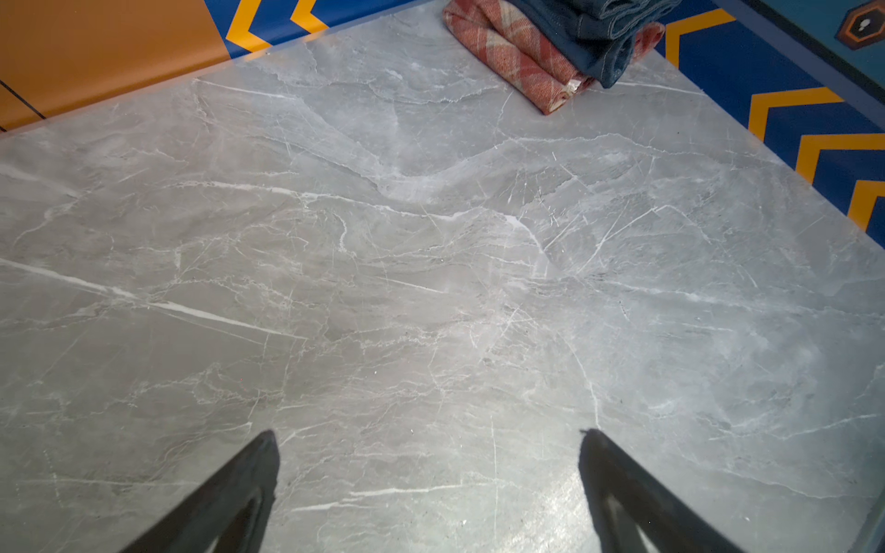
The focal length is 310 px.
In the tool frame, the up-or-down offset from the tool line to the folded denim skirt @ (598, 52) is 13.8 centimeters up.
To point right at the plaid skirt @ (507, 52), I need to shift 10.2 centimeters to the right and 14.3 centimeters up.
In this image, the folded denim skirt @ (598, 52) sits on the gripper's right.
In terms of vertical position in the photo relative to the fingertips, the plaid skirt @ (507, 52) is further up.
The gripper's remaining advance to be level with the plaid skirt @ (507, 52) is 40.1 centimeters.
